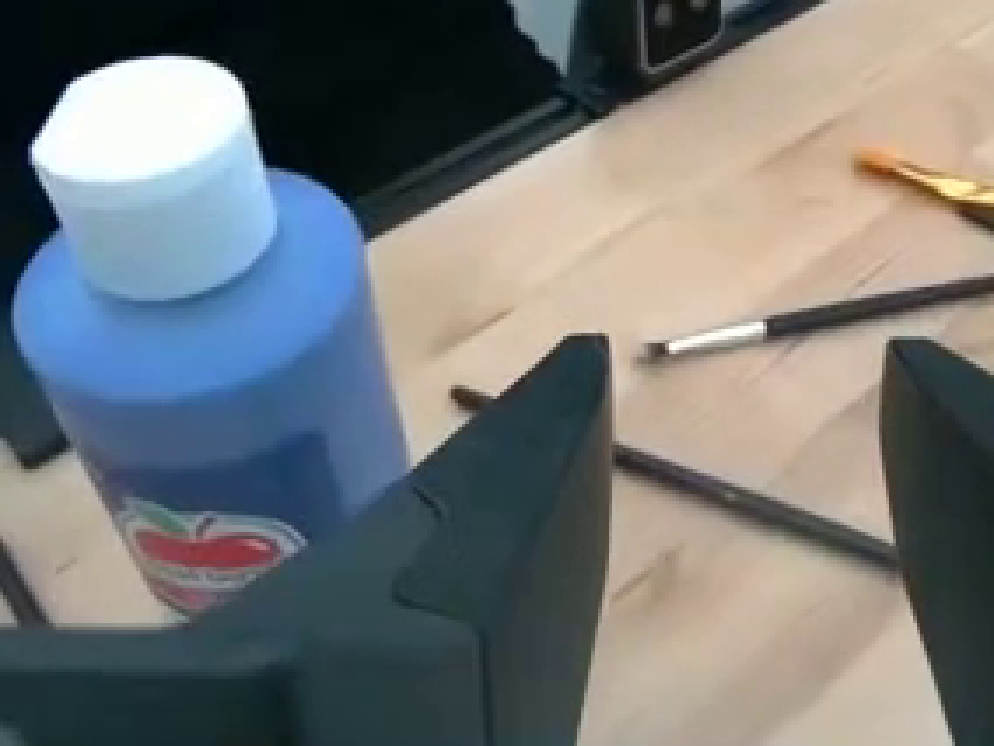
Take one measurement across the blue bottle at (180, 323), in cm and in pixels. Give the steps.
True span ~ 4.7 cm
Opposite edges: (47, 397), (357, 227)
Span in the image = sqrt((357 - 47)**2 + (397 - 227)**2) = 354 px
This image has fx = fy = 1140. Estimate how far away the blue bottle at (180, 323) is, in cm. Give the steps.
Distance from the camera = focal length * true span / span in the image = 1140 * 4.7 / 354 = 15.1 cm
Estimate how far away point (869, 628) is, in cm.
27.2
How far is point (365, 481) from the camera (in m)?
0.18
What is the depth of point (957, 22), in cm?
47.0
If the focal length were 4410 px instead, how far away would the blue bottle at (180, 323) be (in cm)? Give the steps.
Distance from the camera = focal length * true span / span in the image = 4410 * 4.7 / 354 = 58.6 cm
